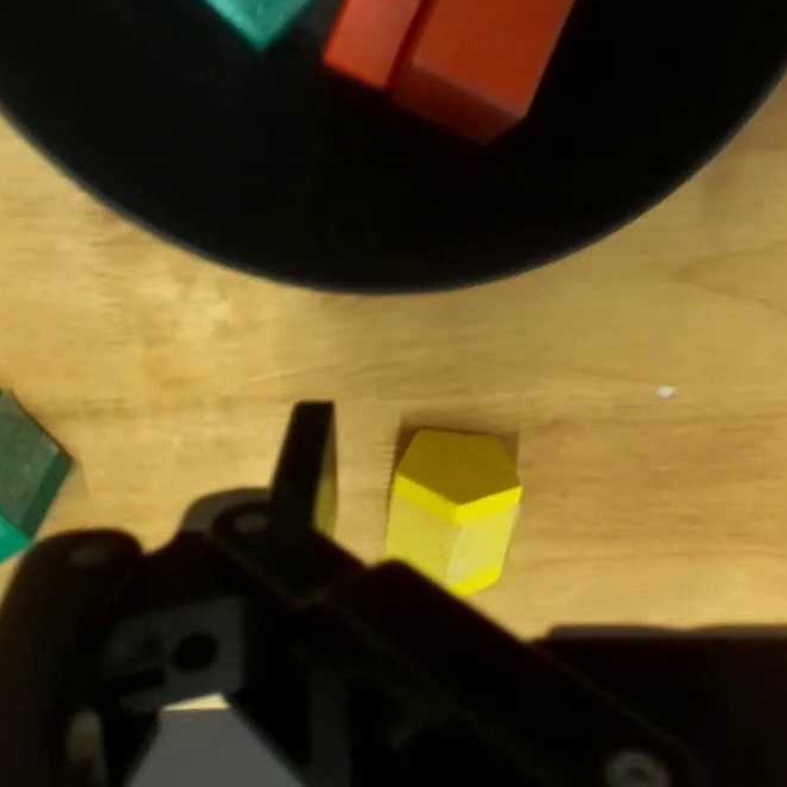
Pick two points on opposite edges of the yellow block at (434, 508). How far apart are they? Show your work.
Actual span ≈ 3.9 cm
Opposite edges: (389, 500), (515, 523)
Apparent span = √((515 - 389)² + (523 - 500)²) = 128 px
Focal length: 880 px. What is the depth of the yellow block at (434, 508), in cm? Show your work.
Depth = focal length × actual span / apparent span = 880 × 3.9 / 128 = 26.8 cm
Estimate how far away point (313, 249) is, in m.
0.190
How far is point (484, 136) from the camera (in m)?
0.207
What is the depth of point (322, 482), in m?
0.130
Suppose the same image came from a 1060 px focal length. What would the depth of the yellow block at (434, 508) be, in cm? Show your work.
Depth = focal length × actual span / apparent span = 1060 × 3.9 / 128 = 32.3 cm
